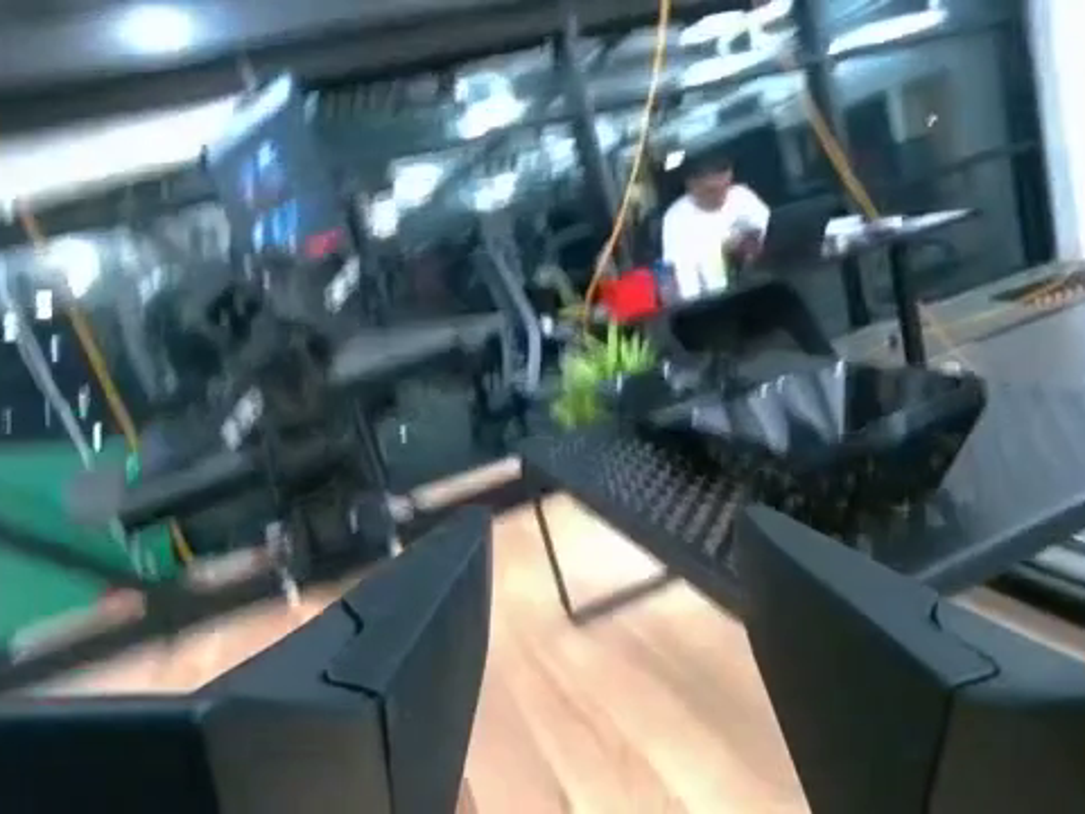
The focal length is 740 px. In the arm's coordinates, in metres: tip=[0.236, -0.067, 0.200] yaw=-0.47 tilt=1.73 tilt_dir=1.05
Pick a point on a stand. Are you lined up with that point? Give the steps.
Stand: at (724, 489)
Where the gripper would land if lowered straight down: below the picture
Error right in the picture ≈ 0.050 m
Error up in the picture ≈ 0.216 m
Picture right, in the arm's axes = (cos(yaw), sin(yaw)) = (cos(-0.47), sin(-0.47)) = (0.892, -0.453)
Picture up, in the arm's axes = (-sin(yaw), cos(yaw)) = (0.453, 0.892)
Move = error right × picture right + error up × picture up = 0.050 × (0.892, -0.453) + 0.216 × (0.453, 0.892) = (0.142, 0.170) m
Target = tip + move = (0.236, -0.067) + (0.142, 0.170) = (0.378, 0.103) m
Length of the move = √(0.142² + 0.170²) = 0.222 m
Lined up (within 0.02 m)? 0.222 ≥ 0.02, so no
